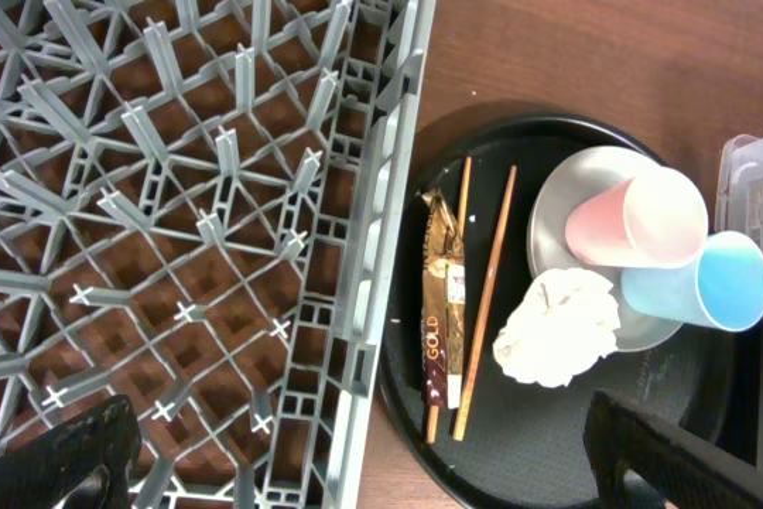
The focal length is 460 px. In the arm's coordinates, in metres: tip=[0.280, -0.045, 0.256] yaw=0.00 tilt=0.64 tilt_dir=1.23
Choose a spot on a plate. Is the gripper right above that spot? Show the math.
Plate: at (601, 167)
Where the gripper would land: (281, 349)
Gap right in the picture ≈ 0.282 m
Gap up in the picture ≈ 0.161 m
Picture right, in the arm's axes = (cos(yaw), sin(yaw)) = (cos(0.00), sin(0.00)) = (1.000, 0.000)
Picture up, in the arm's axes = (-sin(yaw), cos(yaw)) = (0.000, 1.000)
Move = gap right × picture right + gap up × picture up = 0.282 × (1.000, 0.000) + 0.161 × (0.000, 1.000) = (0.282, 0.161) m
New position = tip + move = (0.280, -0.045) + (0.282, 0.161) = (0.562, 0.116) m
Length of the move = √(0.282² + 0.161²) = 0.325 m
Lined up (within 0.02 m)? 0.325 ≥ 0.02, so no
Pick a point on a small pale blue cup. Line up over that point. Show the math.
Small pale blue cup: at (708, 294)
Where the gripper would land: (281, 349)
Gap right in the picture ≈ 0.331 m
Gap up in the picture ≈ 0.043 m
Picture right, in the arm's axes = (cos(yaw), sin(yaw)) = (cos(0.00), sin(0.00)) = (1.000, 0.000)
Picture up, in the arm's axes = (-sin(yaw), cos(yaw)) = (0.000, 1.000)
Move = gap right × picture right + gap up × picture up = 0.331 × (1.000, 0.000) + 0.043 × (0.000, 1.000) = (0.331, 0.043) m
New position = tip + move = (0.280, -0.045) + (0.331, 0.043) = (0.611, -0.002) m
Length of the move = √(0.331² + 0.043²) = 0.334 m
Lined up already (within 0.02 m)? 0.334 ≥ 0.02, so no
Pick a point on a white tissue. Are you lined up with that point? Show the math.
White tissue: at (557, 337)
Where the gripper would land: (281, 349)
Gap right in the picture ≈ 0.206 m
Gap up in the picture ≈ 0.009 m
Picture right, in the arm's axes = (cos(yaw), sin(yaw)) = (cos(0.00), sin(0.00)) = (1.000, 0.000)
Picture up, in the arm's axes = (-sin(yaw), cos(yaw)) = (0.000, 1.000)
Move = gap right × picture right + gap up × picture up = 0.206 × (1.000, 0.000) + 0.009 × (0.000, 1.000) = (0.206, 0.009) m
New position = tip + move = (0.280, -0.045) + (0.206, 0.009) = (0.486, -0.036) m
Length of the move = √(0.206² + 0.009²) = 0.206 m
Lined up (within 0.02 m)? 0.206 ≥ 0.02, so no
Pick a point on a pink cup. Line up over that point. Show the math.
Pink cup: at (636, 226)
Where the gripper would land: (281, 349)
Gap right in the picture ≈ 0.250 m
Gap up in the picture ≈ 0.090 m
Picture right, in the arm's axes = (cos(yaw), sin(yaw)) = (cos(0.00), sin(0.00)) = (1.000, 0.000)
Picture up, in the arm's axes = (-sin(yaw), cos(yaw)) = (0.000, 1.000)
Move = gap right × picture right + gap up × picture up = 0.250 × (1.000, 0.000) + 0.090 × (0.000, 1.000) = (0.250, 0.090) m
New position = tip + move = (0.280, -0.045) + (0.250, 0.090) = (0.530, 0.045) m
Length of the move = √(0.250² + 0.090²) = 0.266 m
Lined up already (within 0.02 m)? 0.266 ≥ 0.02, so no
